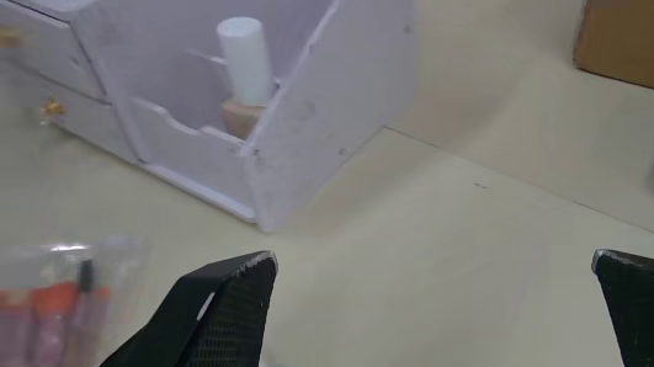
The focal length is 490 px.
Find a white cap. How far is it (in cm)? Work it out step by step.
Position in the image: (242, 35)
Endpoints: (237, 18), (257, 107)
Span in pixels = sqrt((257 - 237)**2 + (107 - 18)**2) = 91 px
True span ~ 4.8 cm
Distance = focal length * true span / span in pixels = 490 * 4.8 / 91 = 25.8 cm
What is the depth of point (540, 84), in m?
0.44
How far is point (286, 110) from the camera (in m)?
0.28
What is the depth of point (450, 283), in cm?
28.6
